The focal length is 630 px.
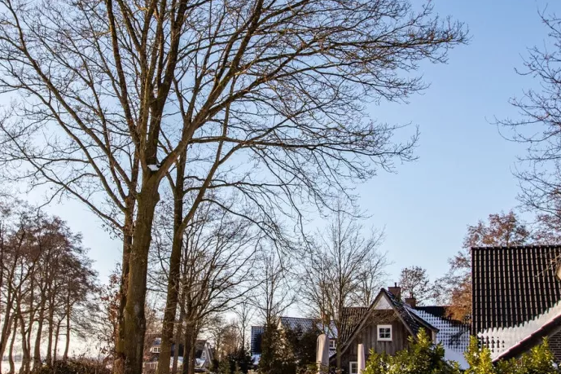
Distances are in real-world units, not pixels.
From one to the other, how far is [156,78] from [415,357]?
27.3ft

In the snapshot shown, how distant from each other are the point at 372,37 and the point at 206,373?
51.8 m

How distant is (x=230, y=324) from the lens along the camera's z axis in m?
57.0

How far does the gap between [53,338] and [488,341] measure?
37.5 m

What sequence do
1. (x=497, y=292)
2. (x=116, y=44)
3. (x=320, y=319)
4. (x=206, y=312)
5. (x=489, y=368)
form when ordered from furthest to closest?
(x=320, y=319)
(x=206, y=312)
(x=497, y=292)
(x=489, y=368)
(x=116, y=44)

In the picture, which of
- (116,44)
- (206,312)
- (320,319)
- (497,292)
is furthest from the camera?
(320,319)

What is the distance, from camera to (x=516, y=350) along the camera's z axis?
17.3 m

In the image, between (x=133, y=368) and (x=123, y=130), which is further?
(x=123, y=130)

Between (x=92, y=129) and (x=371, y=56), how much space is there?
5457 mm

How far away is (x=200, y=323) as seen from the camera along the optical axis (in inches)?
1433

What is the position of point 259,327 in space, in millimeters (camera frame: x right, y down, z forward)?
(-2702, 16525, 73211)

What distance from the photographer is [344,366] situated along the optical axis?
1439 inches

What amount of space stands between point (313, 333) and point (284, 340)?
3730mm

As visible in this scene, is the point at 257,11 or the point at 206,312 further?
the point at 206,312

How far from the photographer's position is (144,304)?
1022 centimetres

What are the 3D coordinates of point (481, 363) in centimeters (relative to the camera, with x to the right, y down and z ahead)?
(424, 380, 1375)

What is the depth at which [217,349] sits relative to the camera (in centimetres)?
6333

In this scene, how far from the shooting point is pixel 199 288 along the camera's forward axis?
3129 cm

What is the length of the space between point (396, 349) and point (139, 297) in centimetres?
2433

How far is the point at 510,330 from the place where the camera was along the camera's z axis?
20.9m

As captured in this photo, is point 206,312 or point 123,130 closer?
point 123,130

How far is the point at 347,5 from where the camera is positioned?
36.7 ft

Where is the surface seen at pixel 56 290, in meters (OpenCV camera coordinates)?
(-14.14, 6.52, 38.05)
